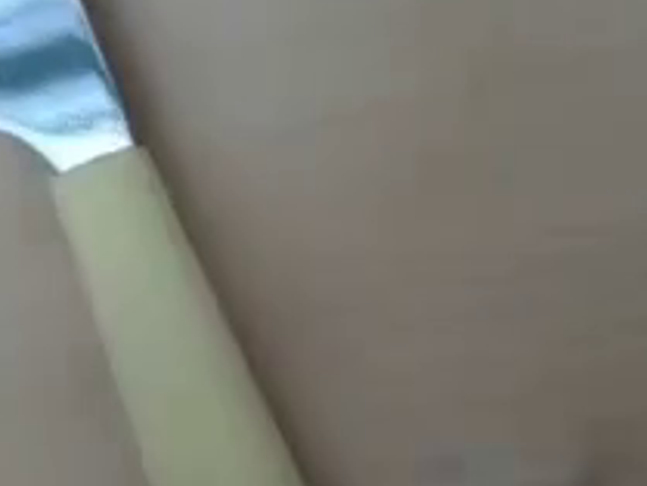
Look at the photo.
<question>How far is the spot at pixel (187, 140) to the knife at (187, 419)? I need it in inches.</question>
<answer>The actual distance between the spot at pixel (187, 140) and the knife at (187, 419) is close to 1.1 in.</answer>
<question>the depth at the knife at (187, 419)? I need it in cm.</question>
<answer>From the lens, the knife at (187, 419) is about 10.3 cm away.</answer>
